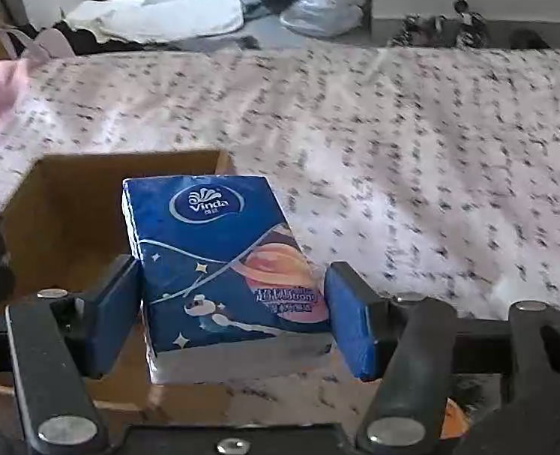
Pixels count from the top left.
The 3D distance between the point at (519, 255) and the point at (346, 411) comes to 19.4 centimetres.
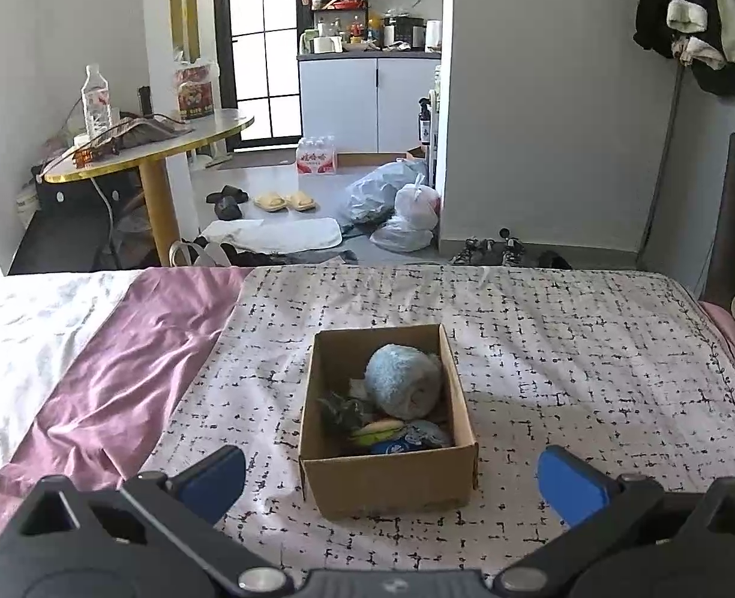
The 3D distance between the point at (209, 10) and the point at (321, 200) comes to 195.0 centimetres.
